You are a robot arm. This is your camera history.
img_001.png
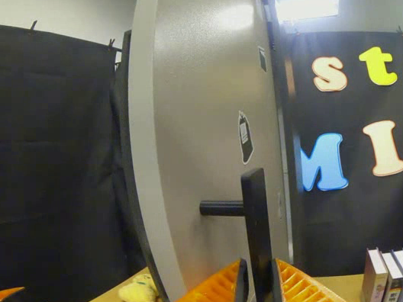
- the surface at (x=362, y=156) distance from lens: 95.5 centimeters.
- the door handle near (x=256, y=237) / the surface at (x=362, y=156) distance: 110.3 centimeters.
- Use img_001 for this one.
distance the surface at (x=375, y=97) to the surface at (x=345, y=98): 17.0 centimeters.
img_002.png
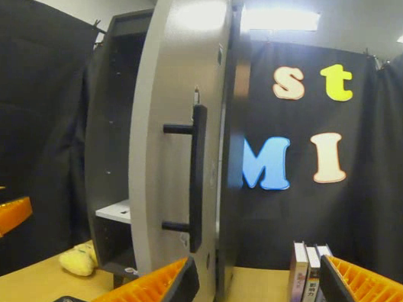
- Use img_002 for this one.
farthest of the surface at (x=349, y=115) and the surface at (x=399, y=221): The surface at (x=349, y=115).
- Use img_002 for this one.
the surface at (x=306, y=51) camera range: 124.0 centimeters.
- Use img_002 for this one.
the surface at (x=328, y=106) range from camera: 114.9 centimeters.
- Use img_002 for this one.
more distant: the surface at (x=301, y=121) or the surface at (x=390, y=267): The surface at (x=301, y=121).
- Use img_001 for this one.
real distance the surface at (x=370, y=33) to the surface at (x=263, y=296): 157.1 centimeters.
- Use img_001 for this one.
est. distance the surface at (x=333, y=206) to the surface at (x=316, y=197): 9.4 centimeters.
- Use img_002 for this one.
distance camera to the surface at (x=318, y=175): 108.2 centimeters.
